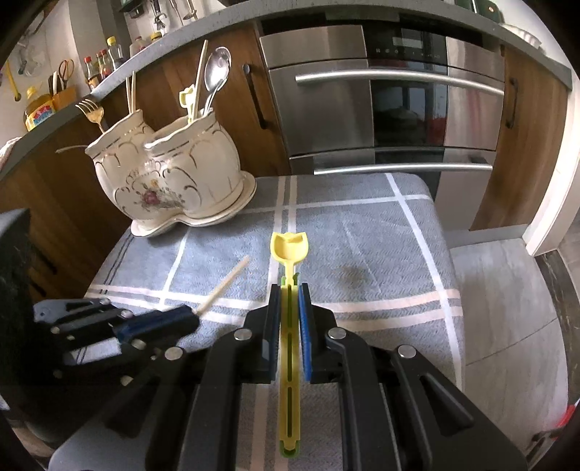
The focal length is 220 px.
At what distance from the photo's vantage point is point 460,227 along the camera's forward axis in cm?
59.1

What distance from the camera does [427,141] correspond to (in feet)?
1.378

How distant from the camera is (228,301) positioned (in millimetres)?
176

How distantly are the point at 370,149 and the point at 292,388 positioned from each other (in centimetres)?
50.1

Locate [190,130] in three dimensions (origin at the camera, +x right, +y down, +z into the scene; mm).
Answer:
(-83, -92, 164)

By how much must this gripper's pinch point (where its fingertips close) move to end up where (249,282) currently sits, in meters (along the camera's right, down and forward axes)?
(-0.033, 0.002, 0.056)

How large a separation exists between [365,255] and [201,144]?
0.172m

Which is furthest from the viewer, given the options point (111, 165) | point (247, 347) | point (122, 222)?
point (122, 222)

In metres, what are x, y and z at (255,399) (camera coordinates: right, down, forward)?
(-0.021, 0.106, 0.117)

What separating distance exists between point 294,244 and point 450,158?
54.4 cm

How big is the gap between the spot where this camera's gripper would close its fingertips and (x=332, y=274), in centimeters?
5.6

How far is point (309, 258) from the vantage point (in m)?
0.188

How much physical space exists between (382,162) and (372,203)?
32.9 centimetres

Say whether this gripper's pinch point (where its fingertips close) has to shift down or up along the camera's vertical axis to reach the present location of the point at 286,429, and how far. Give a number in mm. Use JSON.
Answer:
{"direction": "down", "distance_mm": 49}

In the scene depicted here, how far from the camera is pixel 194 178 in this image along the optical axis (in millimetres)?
184

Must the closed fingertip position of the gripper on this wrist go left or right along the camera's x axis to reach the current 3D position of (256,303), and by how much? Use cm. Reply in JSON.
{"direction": "left", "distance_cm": 2.5}

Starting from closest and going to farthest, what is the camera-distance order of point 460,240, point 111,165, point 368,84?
1. point 111,165
2. point 368,84
3. point 460,240

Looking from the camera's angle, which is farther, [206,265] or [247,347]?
[206,265]

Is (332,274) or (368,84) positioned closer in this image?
(332,274)

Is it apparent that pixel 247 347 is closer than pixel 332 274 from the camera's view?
Yes

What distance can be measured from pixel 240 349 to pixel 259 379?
1.3cm

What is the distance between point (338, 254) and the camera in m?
0.185

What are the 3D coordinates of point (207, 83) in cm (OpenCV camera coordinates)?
(-8.3, -15.8, 17.9)

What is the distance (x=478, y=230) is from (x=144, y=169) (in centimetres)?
93.7

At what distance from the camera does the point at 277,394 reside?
118mm

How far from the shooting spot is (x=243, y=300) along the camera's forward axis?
174mm

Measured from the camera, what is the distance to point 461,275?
613 mm
